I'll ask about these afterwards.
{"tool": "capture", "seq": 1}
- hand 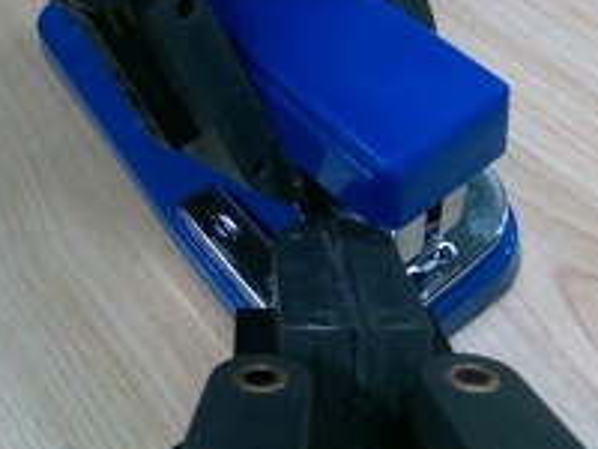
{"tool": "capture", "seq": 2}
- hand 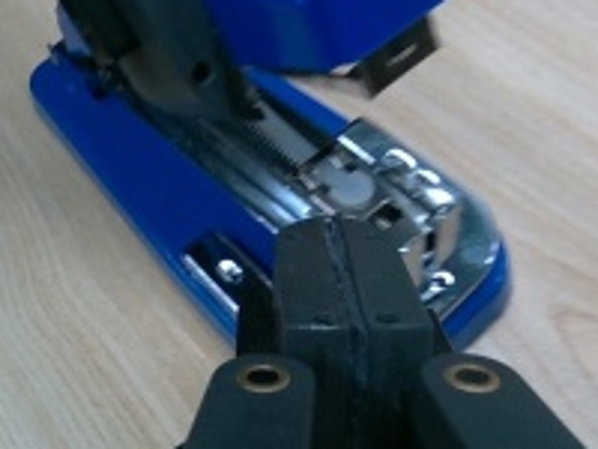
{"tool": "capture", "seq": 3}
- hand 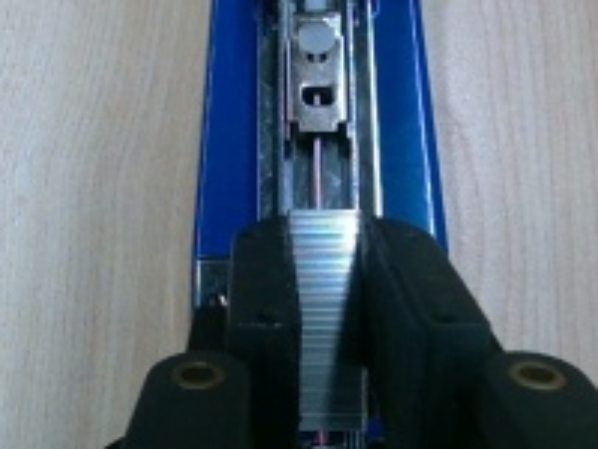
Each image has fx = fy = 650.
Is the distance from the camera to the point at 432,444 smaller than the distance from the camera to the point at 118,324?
Yes.
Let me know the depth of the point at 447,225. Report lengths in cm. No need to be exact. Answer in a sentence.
The point at 447,225 appears at a camera distance of 15 centimeters.
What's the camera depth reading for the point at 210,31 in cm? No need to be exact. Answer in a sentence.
From the lens, the point at 210,31 is about 16 centimeters away.
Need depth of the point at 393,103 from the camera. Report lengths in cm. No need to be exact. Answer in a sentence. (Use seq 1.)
From the look of it, the point at 393,103 is 9 centimeters from the camera.
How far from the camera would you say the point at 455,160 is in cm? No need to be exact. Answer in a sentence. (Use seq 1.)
The distance from the camera to the point at 455,160 is 9 centimeters.
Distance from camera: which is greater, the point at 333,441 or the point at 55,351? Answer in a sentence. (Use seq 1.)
Between the point at 55,351 and the point at 333,441, the one that lies farther from the camera is the point at 55,351.
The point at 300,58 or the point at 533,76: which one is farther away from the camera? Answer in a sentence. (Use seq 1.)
Looking at the point at 300,58 and the point at 533,76, the one further back is the point at 533,76.
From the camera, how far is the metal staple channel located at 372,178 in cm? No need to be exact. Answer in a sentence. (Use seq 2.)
The metal staple channel located at 372,178 has a depth from the camera of 13 centimeters.
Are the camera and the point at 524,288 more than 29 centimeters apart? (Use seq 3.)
No.
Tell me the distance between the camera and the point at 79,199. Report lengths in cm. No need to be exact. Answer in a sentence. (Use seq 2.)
Measured from the camera, the point at 79,199 is 16 centimeters away.
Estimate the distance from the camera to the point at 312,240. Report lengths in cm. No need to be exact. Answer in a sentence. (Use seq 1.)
The camera depth at the point at 312,240 is 9 centimeters.
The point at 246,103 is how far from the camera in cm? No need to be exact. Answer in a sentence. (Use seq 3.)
From the look of it, the point at 246,103 is 15 centimeters from the camera.
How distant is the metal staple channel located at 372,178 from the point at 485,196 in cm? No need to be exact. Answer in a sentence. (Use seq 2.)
The metal staple channel located at 372,178 lies at a distance from the point at 485,196 of about 4 centimeters.
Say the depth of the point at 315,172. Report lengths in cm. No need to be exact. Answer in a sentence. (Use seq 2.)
Measured from the camera, the point at 315,172 is 13 centimeters away.
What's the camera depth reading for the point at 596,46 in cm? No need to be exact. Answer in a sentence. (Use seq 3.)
The z-distance from the camera to the point at 596,46 is 16 centimeters.
